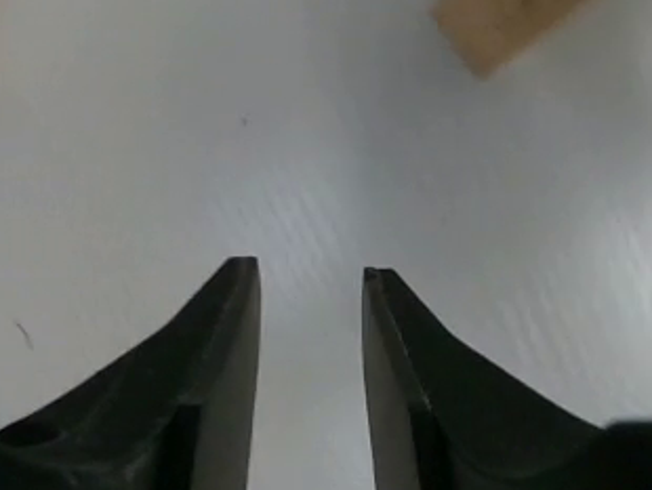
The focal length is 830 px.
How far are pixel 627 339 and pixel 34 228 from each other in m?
0.203

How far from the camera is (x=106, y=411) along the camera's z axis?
0.086 meters

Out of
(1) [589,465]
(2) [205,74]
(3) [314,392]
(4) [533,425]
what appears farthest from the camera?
(3) [314,392]

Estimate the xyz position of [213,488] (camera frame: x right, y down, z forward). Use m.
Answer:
(-0.013, 0.028, 0.100)

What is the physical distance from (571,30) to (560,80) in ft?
0.047

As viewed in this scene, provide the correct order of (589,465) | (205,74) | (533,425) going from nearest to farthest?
1. (589,465)
2. (533,425)
3. (205,74)

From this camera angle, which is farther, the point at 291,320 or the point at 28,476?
the point at 291,320

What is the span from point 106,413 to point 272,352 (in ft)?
0.650

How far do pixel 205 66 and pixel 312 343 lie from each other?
9.7cm

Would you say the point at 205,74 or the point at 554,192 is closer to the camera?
the point at 554,192

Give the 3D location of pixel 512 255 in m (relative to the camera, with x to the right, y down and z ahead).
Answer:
(0.056, 0.003, 0.250)

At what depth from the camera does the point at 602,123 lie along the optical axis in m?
0.232

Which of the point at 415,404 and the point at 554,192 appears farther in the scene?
the point at 554,192

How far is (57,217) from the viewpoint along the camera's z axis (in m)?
0.292

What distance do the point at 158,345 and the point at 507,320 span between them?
0.551 feet

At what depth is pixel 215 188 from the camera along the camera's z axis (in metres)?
0.272

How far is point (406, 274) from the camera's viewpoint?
0.261 metres

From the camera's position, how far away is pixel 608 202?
0.780ft

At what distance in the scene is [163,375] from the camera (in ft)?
0.316

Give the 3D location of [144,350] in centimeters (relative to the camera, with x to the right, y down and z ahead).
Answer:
(-2.3, 1.3, 10.7)

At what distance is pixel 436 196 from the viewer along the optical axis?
0.252 meters

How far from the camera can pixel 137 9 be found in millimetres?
262

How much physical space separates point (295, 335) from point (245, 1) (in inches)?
4.32
